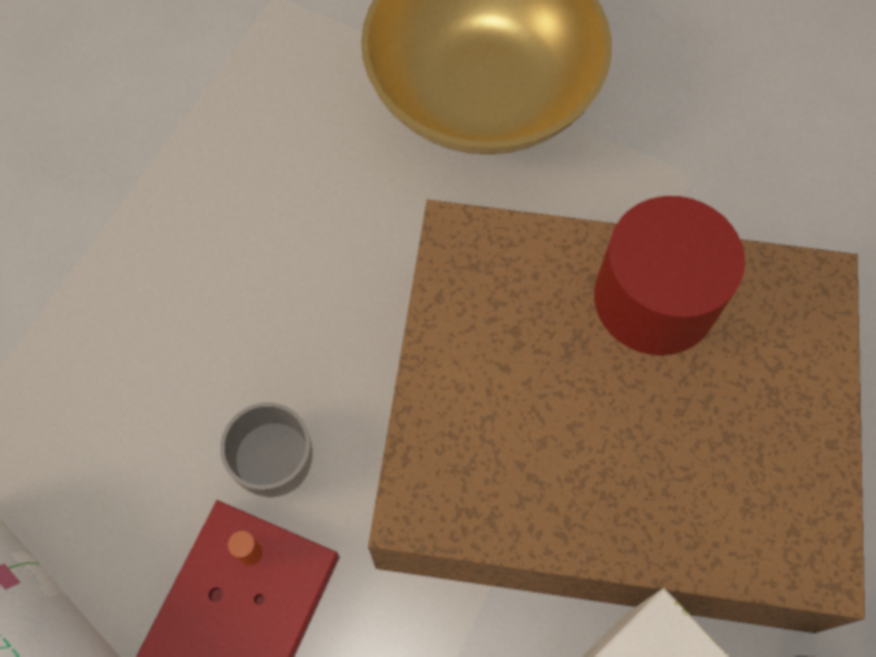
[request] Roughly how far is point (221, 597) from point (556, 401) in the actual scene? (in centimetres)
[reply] approximately 15 cm
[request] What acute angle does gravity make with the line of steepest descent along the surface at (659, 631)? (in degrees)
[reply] approximately 90°
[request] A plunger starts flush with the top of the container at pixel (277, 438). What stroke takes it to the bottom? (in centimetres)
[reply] approximately 2 cm
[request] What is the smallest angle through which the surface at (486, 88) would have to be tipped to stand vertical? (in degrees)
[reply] approximately 90°
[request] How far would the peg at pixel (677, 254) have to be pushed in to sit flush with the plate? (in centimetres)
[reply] approximately 4 cm
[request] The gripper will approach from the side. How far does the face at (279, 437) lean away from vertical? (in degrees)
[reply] approximately 90°
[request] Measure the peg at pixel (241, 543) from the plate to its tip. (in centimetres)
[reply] approximately 2 cm
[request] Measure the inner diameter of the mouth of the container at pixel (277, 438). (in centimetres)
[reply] approximately 3 cm
